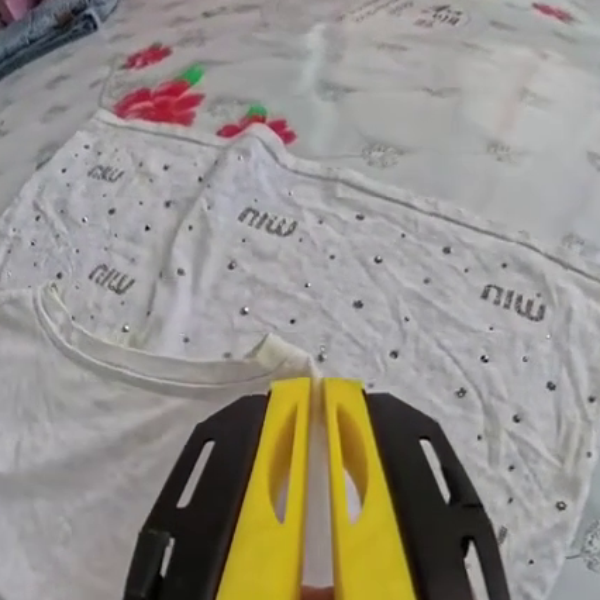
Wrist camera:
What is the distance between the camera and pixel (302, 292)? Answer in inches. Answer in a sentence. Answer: I'd estimate 13.7 in.
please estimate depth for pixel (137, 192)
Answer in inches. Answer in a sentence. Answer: The depth is 17.7 in.
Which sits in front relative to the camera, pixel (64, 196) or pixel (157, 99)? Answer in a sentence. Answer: The closer one is pixel (64, 196).
